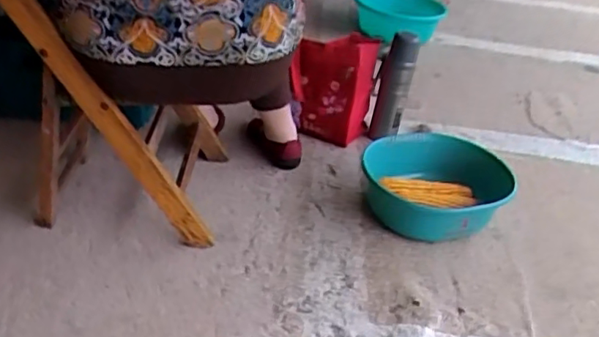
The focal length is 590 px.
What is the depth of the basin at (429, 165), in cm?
125.1
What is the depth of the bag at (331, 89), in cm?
152.4
